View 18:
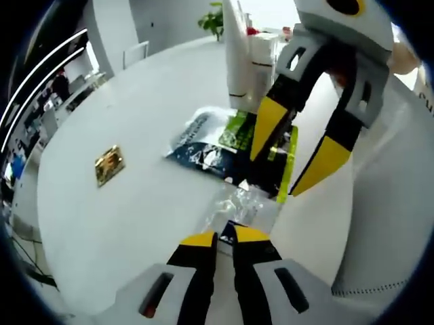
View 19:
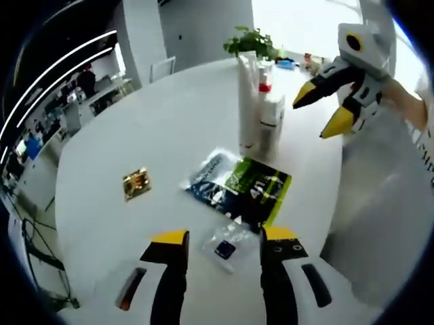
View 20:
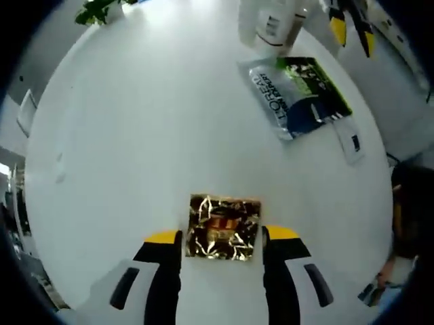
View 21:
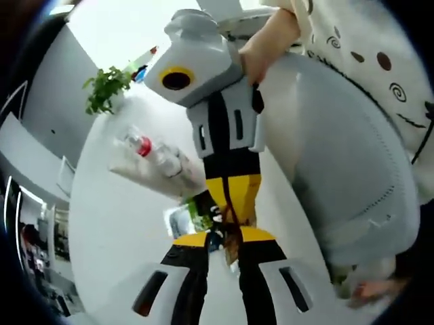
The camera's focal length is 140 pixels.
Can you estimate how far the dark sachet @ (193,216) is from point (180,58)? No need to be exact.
As the crow flies, point (180,58) to the dark sachet @ (193,216) is 257 mm.
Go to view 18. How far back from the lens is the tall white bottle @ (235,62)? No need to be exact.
Relative to the camera, the tall white bottle @ (235,62) sits at a depth of 146 mm.
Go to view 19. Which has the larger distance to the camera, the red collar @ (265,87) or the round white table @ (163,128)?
Of the red collar @ (265,87) and the round white table @ (163,128), the more distant from the viewpoint is the round white table.
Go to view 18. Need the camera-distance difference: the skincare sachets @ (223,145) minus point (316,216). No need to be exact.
Along the optical axis, the skincare sachets @ (223,145) are offset behind point (316,216) by 58 mm.
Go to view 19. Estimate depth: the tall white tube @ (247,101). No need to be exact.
Looking through the camera, the tall white tube @ (247,101) is about 185 mm away.
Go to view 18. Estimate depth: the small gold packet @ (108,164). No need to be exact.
The small gold packet @ (108,164) appears at a camera distance of 183 mm.
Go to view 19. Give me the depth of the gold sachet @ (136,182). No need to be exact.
The depth of the gold sachet @ (136,182) is 259 mm.
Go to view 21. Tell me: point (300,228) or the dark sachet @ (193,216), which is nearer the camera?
In the comparison between point (300,228) and the dark sachet @ (193,216), the closer to the camera is point (300,228).
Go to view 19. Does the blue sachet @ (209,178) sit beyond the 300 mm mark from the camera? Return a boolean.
False
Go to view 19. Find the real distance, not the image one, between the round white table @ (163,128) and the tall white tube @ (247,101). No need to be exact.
The round white table @ (163,128) and the tall white tube @ (247,101) sit about 284 mm from each other.
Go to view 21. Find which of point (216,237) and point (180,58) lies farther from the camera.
Looking at point (216,237) and point (180,58), the one further back is point (216,237).
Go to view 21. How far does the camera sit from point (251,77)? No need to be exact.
Seen from the camera, point (251,77) lies at a depth of 135 mm.
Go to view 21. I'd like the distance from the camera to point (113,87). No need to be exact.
Point (113,87) is at a depth of 621 mm.
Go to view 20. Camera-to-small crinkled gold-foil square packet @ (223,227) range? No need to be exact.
The small crinkled gold-foil square packet @ (223,227) appears at a camera distance of 119 mm.
